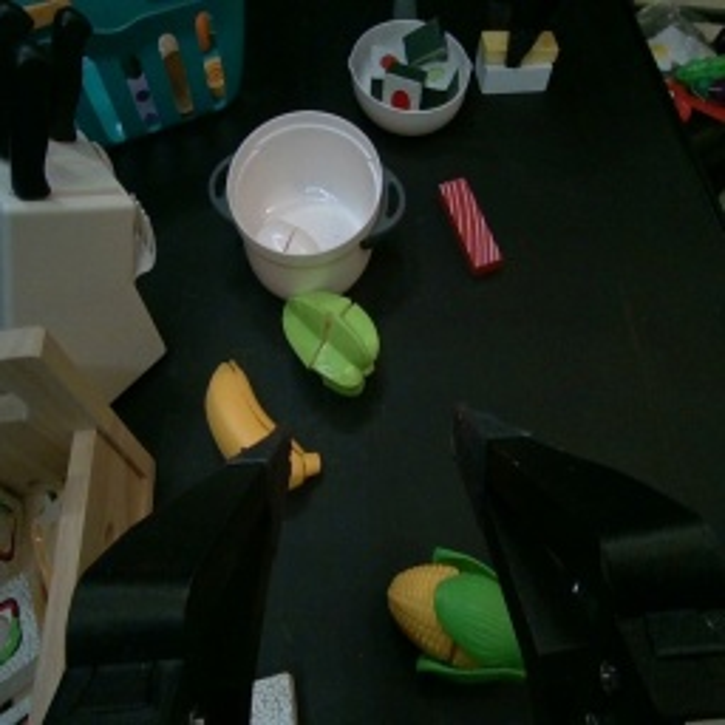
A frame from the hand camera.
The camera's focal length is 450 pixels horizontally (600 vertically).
From where this photo was taken, how far away is the white pot? Give it in millimeters. Leave out the unit.
Answer:
391
How far is the spot at [491, 191] from me, looking through this camera? Give it in millimeters. Leave out the unit.
Answer:
411
Which has the lower depth value, the small pink-red block or the spot at [168, 607]?
Answer:
spot at [168, 607]
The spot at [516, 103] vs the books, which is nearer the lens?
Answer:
Can't see any books.
Depth of the spot at [426, 75] from the viewer? Give it in millimeters. Leave out the unit.
Answer:
421
Point to the corn cob.
Answer:
[463, 610]
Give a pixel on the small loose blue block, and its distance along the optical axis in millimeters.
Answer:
Not in this picture.
